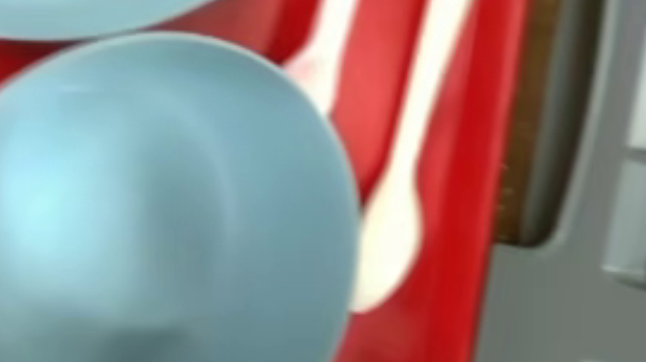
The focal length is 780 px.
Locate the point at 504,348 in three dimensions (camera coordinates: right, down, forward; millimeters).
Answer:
(82, 76, 345)

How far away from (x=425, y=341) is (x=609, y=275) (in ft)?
0.262

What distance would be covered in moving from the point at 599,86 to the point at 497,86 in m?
0.044

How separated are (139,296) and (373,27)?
0.118 m

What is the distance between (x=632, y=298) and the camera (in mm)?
299

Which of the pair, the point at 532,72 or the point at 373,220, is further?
the point at 532,72

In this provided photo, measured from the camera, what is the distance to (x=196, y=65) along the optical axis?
19.0cm

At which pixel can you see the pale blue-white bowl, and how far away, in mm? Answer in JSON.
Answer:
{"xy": [115, 272], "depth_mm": 223}

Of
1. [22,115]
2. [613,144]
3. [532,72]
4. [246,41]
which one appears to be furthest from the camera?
[532,72]

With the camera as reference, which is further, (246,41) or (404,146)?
(404,146)

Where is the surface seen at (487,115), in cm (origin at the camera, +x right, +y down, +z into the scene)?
(6.5, -2.6, 30.3)

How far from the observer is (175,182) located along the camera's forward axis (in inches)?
9.00

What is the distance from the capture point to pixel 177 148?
225mm

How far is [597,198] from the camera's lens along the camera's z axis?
30.9cm

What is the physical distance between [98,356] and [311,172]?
8.0cm

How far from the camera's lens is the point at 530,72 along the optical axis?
33.3 cm

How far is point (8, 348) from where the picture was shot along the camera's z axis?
20.4 cm

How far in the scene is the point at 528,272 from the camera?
33.4 centimetres
